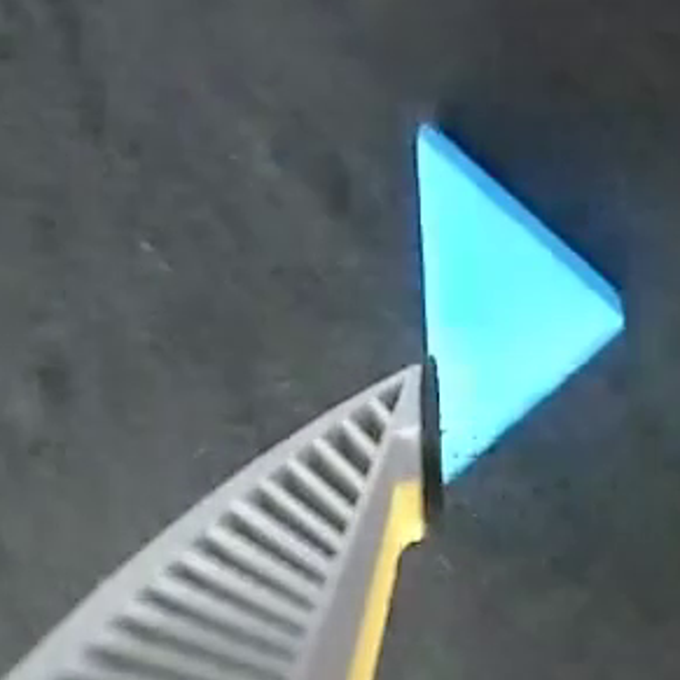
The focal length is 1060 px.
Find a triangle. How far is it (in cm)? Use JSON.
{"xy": [503, 302], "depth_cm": 11.8}
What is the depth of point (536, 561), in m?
0.149
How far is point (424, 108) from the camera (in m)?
0.120
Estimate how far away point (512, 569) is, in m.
0.149
